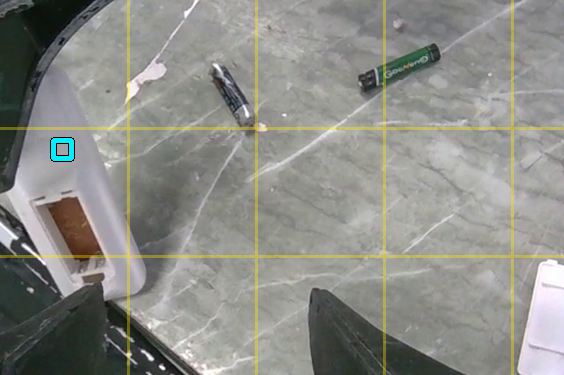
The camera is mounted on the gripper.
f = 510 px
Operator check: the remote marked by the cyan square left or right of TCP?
Left.
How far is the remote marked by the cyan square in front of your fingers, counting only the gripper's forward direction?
About 96 millimetres.
